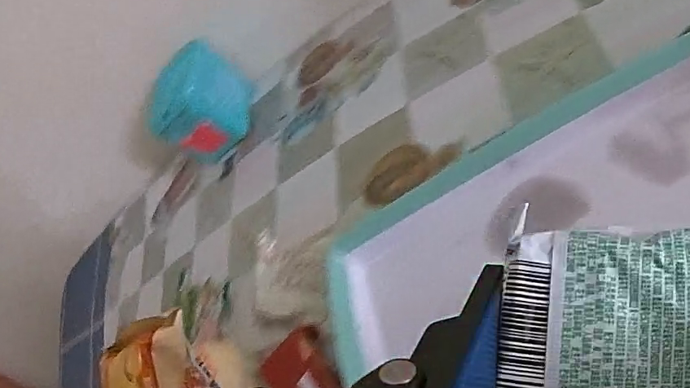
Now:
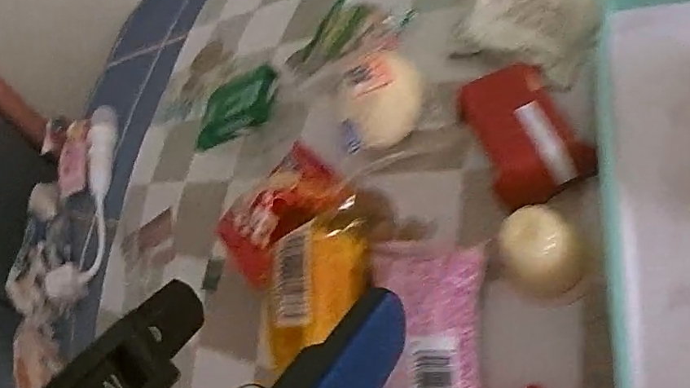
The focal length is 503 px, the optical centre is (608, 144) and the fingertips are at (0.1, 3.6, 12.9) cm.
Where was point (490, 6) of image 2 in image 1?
[266, 273]
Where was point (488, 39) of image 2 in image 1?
[270, 310]
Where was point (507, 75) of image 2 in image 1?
[284, 350]
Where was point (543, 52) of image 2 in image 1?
[311, 310]
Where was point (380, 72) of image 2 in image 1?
[206, 369]
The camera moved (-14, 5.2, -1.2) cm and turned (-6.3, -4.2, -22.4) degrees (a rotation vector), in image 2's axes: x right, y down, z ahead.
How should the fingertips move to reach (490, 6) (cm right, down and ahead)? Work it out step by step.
Match in image 1: (266, 273)
Lens distortion: too large to triangulate
Depth by eye ≈ 29.4 cm
Right of the camera ≈ -7.2 cm
Down from the camera ≈ -8.4 cm
Offset = (right, down, depth) − fingertips = (-7.2, -8.4, 29.4) − (0.1, 3.6, 12.9) = (-7.3, -12.0, 16.5) cm
Between the fingers? no
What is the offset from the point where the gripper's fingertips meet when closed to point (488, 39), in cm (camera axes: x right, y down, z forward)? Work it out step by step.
Match in image 1: (270, 310)
Lens distortion: too large to triangulate
Depth by eye ≈ 28.4 cm
Right of the camera ≈ -7.0 cm
Down from the camera ≈ -6.2 cm
Offset = (right, down, depth) − fingertips = (-7.0, -6.2, 28.4) − (0.1, 3.6, 12.9) = (-7.1, -9.8, 15.5) cm
Between the fingers? no
